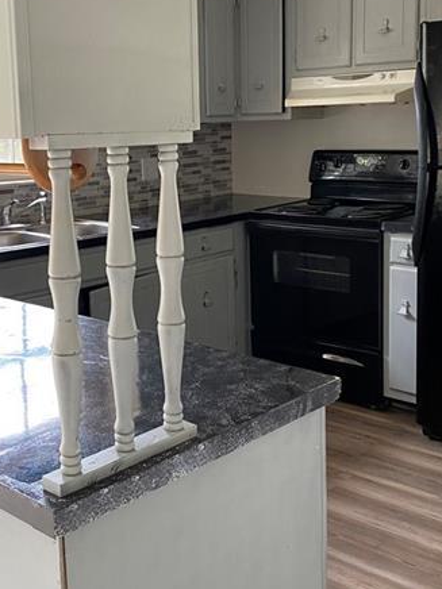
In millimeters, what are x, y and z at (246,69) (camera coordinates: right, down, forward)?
(134, -1175, 4191)

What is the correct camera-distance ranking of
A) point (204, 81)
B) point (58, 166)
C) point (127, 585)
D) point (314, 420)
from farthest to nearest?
1. point (204, 81)
2. point (314, 420)
3. point (127, 585)
4. point (58, 166)

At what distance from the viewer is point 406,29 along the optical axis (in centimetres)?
357

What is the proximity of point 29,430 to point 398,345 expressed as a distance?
2502mm

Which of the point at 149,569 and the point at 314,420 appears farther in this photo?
the point at 314,420

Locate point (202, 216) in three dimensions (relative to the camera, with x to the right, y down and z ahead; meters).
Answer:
(-0.09, -0.36, 3.73)

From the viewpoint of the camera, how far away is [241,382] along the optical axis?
1413 mm

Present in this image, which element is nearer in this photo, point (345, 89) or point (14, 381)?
point (14, 381)

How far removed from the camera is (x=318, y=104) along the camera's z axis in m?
3.87

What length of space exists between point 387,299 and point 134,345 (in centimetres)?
254

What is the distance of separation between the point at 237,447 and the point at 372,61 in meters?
2.87

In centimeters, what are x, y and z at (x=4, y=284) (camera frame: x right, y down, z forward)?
(-78, -4, 289)

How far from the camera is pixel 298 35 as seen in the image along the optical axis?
156 inches

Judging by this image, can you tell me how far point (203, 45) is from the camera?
3.98 meters

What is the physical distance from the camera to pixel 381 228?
3.46m

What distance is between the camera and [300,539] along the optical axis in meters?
1.45

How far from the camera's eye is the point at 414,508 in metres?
2.80

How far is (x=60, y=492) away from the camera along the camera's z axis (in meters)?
1.02

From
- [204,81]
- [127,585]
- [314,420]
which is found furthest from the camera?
[204,81]

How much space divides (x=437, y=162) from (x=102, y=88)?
2.33m

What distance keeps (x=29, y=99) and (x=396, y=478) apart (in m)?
2.47

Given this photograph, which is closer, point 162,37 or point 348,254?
point 162,37

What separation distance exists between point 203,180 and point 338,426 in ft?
5.58
